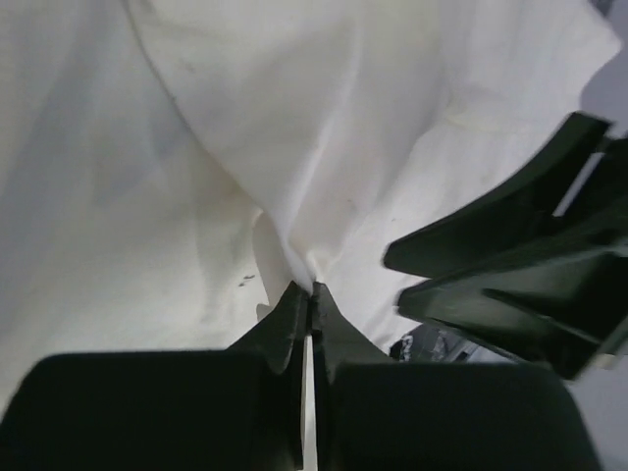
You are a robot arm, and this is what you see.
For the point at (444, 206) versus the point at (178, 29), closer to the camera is the point at (178, 29).
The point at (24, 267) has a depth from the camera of 117 millimetres.
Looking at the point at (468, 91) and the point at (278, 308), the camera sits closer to the point at (278, 308).
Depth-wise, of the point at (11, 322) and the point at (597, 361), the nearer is the point at (11, 322).
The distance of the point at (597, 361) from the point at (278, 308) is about 141 millimetres.
